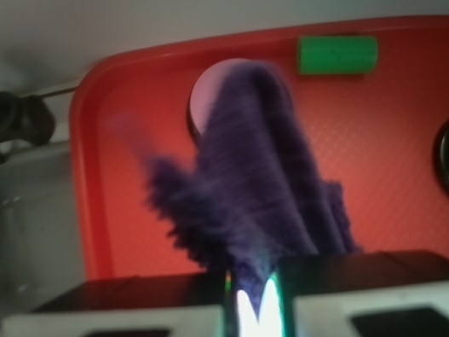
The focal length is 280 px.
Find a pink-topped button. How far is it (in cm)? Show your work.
Position in the image: (208, 95)
Edge pixels: (191, 120), (231, 59)
Apparent span = sqrt((231 - 191)^2 + (120 - 59)^2) = 73 px
True span ≈ 5.7 cm
Distance from the camera = focal length * true span / apparent span = 280 * 5.7 / 73 = 21.9 cm
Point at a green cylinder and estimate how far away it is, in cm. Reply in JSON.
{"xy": [338, 55], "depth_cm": 22.6}
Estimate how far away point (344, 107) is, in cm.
24.4
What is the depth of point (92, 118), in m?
0.240
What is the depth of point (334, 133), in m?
0.243
